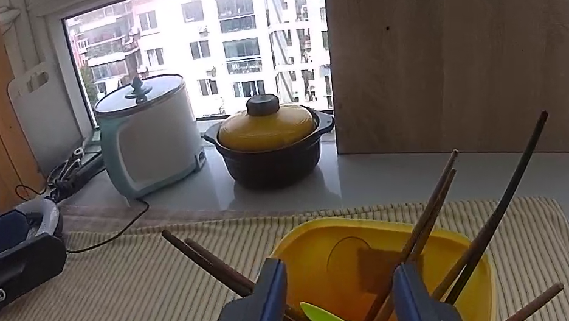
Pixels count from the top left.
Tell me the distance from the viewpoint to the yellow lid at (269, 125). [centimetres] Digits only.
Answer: 52
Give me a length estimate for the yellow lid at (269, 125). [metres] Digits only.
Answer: 0.14
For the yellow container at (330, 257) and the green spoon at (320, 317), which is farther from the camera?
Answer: yellow container
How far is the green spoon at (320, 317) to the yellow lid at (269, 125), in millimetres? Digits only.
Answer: 364
